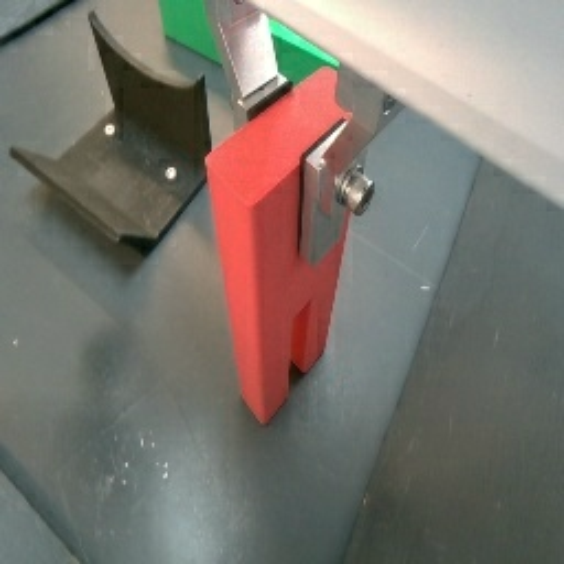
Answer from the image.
Nearer to camera: the surface at column 155, row 402, or the surface at column 210, row 214?
A. the surface at column 210, row 214
B. the surface at column 155, row 402

B. the surface at column 155, row 402

Nearer to camera: the surface at column 144, row 250, or the surface at column 269, row 250?
A. the surface at column 144, row 250
B. the surface at column 269, row 250

B. the surface at column 269, row 250

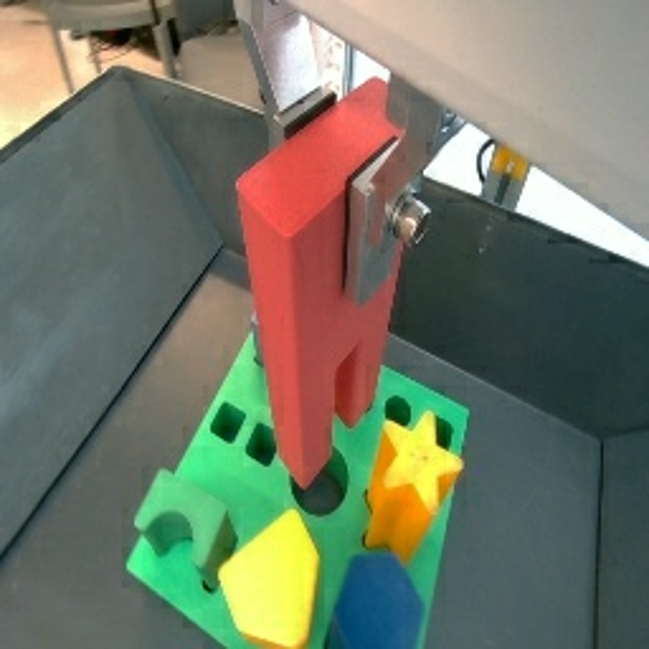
Nearer to camera: the surface at column 252, row 591, or the surface at column 571, row 343?
A. the surface at column 252, row 591
B. the surface at column 571, row 343

A. the surface at column 252, row 591

Nearer to camera: the surface at column 100, row 559, or the surface at column 34, row 110?
A. the surface at column 100, row 559
B. the surface at column 34, row 110

A. the surface at column 100, row 559

